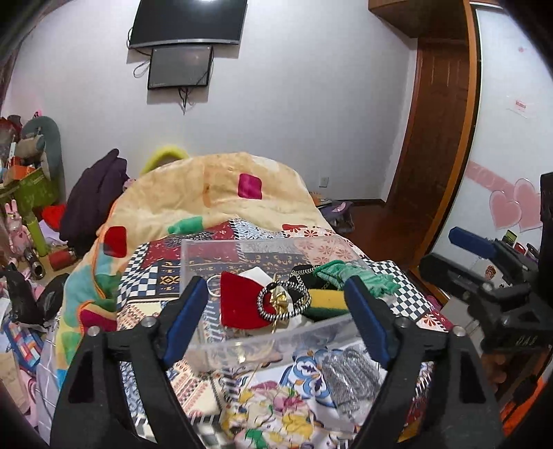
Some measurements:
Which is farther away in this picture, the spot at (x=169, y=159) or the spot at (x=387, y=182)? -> The spot at (x=387, y=182).
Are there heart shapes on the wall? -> Yes, there are pink hearts on the wall at the right.
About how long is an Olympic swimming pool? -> 50 metres
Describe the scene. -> A clear plastic bin holding several fabric items sits on a bed with patterned covers. Black gripper parts reach in from the bottom and right edges. Behind the bed are a white wall with a dark screen mounted high up, an open doorway, and clutter on the left.
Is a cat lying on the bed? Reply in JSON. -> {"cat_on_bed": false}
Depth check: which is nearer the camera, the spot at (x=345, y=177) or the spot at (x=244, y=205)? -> The spot at (x=244, y=205).
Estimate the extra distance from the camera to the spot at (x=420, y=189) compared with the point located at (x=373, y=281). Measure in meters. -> About 1.47m.
